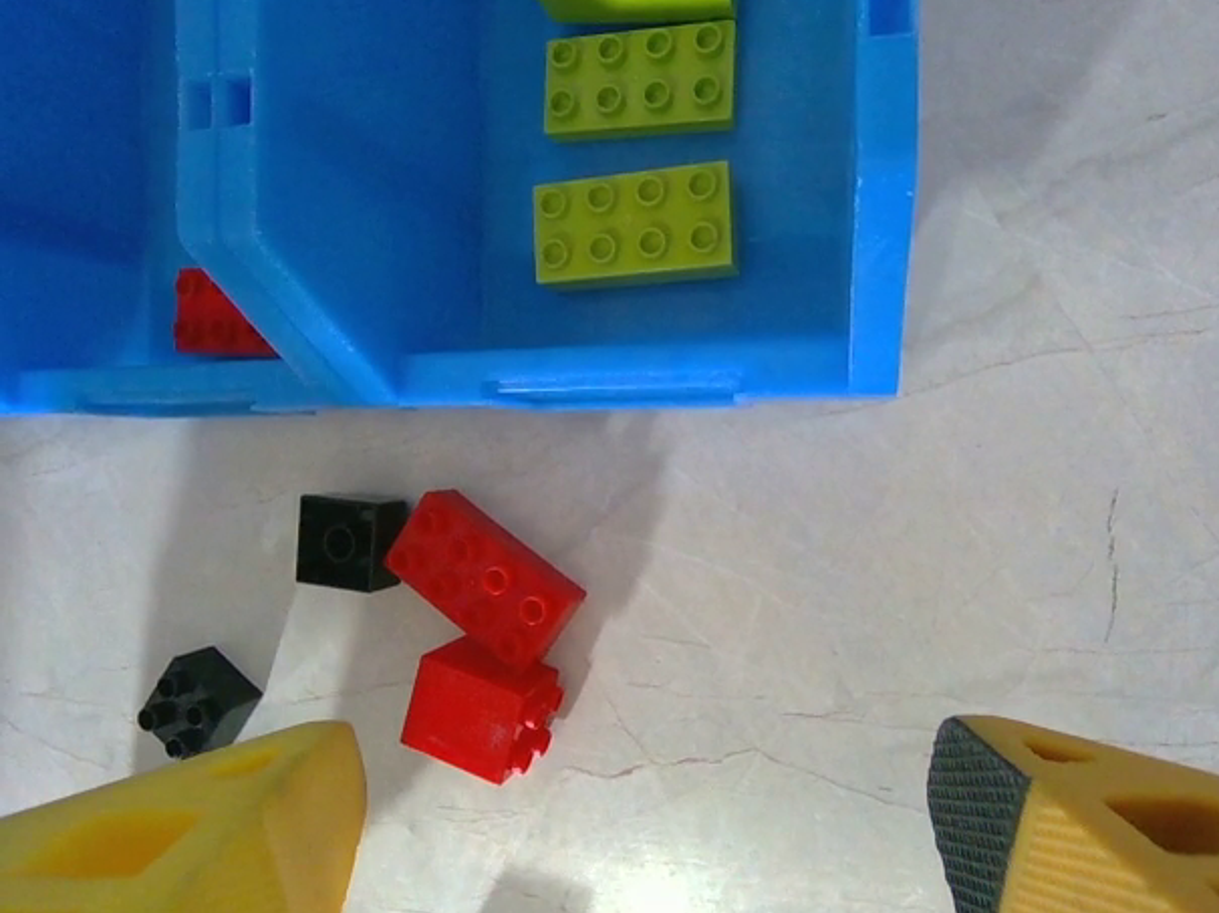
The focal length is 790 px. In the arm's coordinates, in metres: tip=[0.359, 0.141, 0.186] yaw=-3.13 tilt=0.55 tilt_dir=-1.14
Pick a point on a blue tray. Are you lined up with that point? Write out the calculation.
Blue tray: pixel (887, 220)
Where the gripper would land: (775, 589)
Error right in the picture ≈ 0.032 m
Error up in the picture ≈ 0.083 m
Picture right, in the arm's axes = (cos(yaw), sin(yaw)) = (cos(-3.13), sin(-3.13)) = (-1.000, -0.012)
Picture up, in the arm's axes = (-sin(yaw), cos(yaw)) = (0.012, -1.000)
Move = error right × picture right + error up × picture up = 0.032 × (-1.000, -0.012) + 0.083 × (0.012, -1.000) = (-0.031, -0.083) m
Target = tip + move = (0.359, 0.141) + (-0.031, -0.083) = (0.328, 0.058) m
Distance to move = √((-0.031)² + (-0.083)²) = 0.089 m
Lined up (within 0.02 m)? 0.089 ≥ 0.02, so no
